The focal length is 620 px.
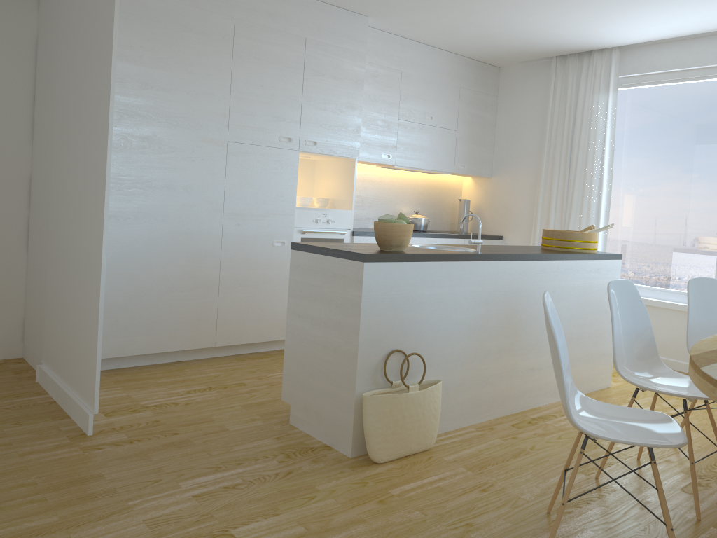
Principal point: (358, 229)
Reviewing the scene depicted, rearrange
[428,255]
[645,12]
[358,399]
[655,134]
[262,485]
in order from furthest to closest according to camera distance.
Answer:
[655,134] → [645,12] → [428,255] → [358,399] → [262,485]

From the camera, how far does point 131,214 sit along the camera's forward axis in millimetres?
3931

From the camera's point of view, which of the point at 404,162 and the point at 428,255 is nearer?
the point at 428,255

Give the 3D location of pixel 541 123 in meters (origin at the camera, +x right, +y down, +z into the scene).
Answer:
(1.80, -1.04, 6.09)

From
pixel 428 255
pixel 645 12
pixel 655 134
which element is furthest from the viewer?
pixel 655 134

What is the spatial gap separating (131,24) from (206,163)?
3.21 feet

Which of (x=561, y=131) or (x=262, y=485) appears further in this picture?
(x=561, y=131)

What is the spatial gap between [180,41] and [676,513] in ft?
12.3

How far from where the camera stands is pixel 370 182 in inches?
235

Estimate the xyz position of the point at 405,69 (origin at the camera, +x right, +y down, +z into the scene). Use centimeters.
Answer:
(42, -145, 563)

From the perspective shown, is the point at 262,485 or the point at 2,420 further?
the point at 2,420

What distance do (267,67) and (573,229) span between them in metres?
3.11

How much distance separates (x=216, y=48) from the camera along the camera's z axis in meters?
4.22

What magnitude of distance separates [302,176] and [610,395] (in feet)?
9.81

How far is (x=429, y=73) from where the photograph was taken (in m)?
5.83

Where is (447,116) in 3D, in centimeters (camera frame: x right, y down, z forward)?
(86, -110, 603)

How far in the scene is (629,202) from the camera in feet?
18.0

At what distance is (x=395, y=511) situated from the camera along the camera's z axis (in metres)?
2.40

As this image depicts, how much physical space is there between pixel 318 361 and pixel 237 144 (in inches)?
75.6

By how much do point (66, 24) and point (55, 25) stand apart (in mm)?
335

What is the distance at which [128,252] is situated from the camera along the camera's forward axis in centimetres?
394

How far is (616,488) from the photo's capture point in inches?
108

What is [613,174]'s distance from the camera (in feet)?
18.4
